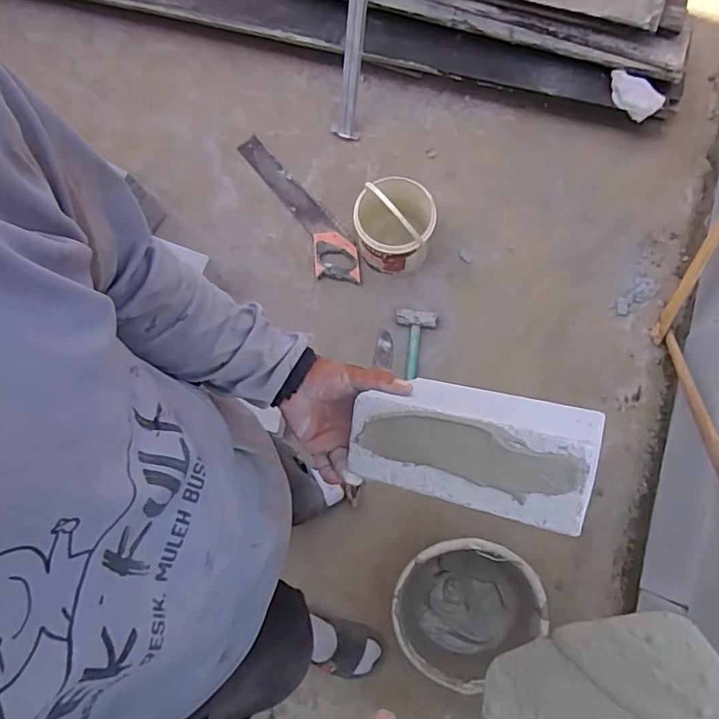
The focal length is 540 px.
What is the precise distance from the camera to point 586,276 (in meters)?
1.38

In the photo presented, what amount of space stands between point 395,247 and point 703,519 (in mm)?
893

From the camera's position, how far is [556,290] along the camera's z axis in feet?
4.43

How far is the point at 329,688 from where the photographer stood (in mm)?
1238

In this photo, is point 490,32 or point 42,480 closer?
point 42,480

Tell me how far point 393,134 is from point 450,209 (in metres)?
0.28

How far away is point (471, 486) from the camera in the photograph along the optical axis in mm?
434

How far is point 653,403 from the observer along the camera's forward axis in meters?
1.30

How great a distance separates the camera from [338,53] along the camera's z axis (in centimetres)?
150.0

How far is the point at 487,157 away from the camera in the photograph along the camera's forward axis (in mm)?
1487

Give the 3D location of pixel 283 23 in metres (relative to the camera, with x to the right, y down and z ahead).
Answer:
(-0.207, -0.923, 1.479)

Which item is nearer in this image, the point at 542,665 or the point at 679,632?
the point at 679,632

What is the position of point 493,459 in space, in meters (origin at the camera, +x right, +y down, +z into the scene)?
(0.105, 0.078, 0.422)

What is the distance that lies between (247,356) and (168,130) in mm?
1355

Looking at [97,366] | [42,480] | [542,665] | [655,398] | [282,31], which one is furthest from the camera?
[282,31]

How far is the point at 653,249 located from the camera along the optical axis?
1399 millimetres

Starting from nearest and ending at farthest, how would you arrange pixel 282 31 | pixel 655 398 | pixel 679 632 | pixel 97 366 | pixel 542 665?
1. pixel 97 366
2. pixel 679 632
3. pixel 542 665
4. pixel 655 398
5. pixel 282 31

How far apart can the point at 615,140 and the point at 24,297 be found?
1.67 meters

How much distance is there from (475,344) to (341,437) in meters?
0.86

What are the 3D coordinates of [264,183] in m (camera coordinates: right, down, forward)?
(-0.260, -0.486, 1.497)

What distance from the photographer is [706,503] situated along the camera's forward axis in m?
1.15

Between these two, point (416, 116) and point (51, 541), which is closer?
point (51, 541)

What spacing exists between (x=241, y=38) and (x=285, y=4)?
7.40 inches
